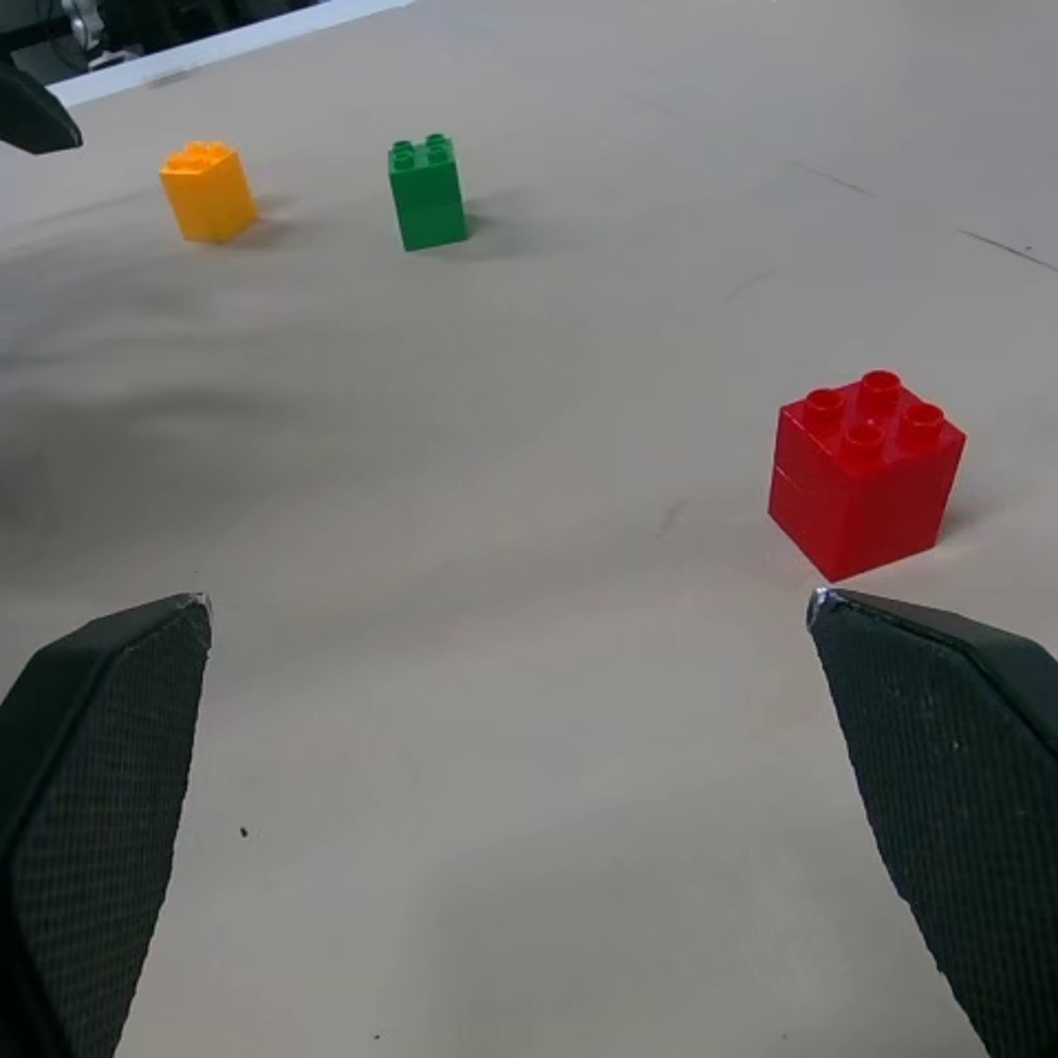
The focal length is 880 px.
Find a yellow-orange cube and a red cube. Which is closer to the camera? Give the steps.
Yellow-orange cube: at (203, 177), depth ≈ 41.9 cm
Red cube: at (865, 452), depth ≈ 19.0 cm
Comparison: 19.0 < 41.9
Closer to the camera: red cube
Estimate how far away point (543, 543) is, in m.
0.23
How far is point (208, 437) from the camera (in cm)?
30.7
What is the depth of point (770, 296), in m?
0.30
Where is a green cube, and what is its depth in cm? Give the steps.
Pixel: (424, 170)
Endpoints: (418, 144), (436, 244)
Span in pixels = √((436 − 418)² + (244 − 144)²) = 102 px
True span ≈ 4.4 cm
Distance = focal length × true span ÷ span in pixels = 880 × 4.4 ÷ 102 = 38.0 cm
